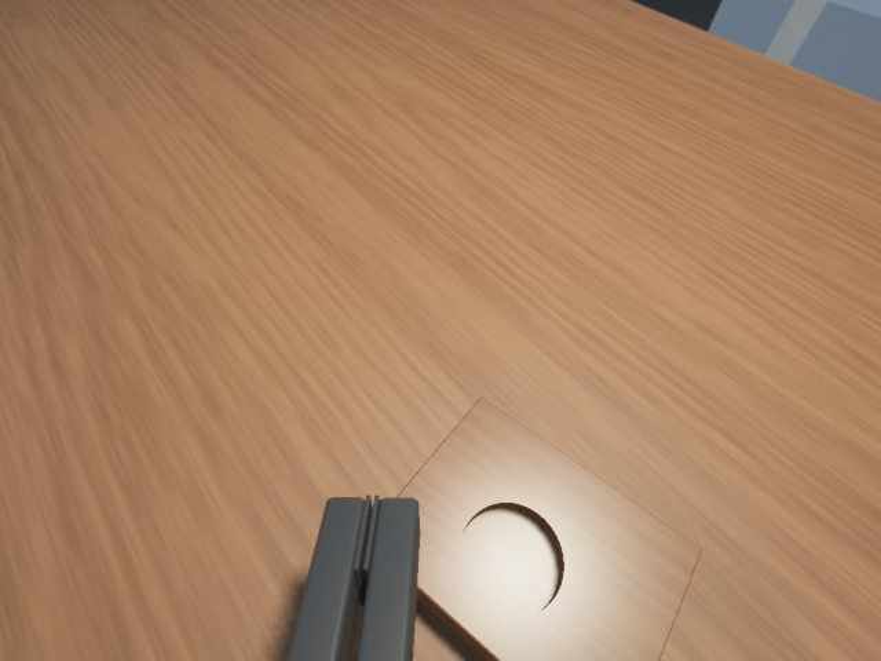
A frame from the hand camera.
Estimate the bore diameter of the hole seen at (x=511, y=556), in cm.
3.2
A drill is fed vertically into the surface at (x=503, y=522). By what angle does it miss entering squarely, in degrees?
0
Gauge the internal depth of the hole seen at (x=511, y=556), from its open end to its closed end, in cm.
0.6
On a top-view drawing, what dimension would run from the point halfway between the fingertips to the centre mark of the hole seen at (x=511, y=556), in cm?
4.0
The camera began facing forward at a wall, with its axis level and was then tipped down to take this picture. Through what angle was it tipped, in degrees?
52
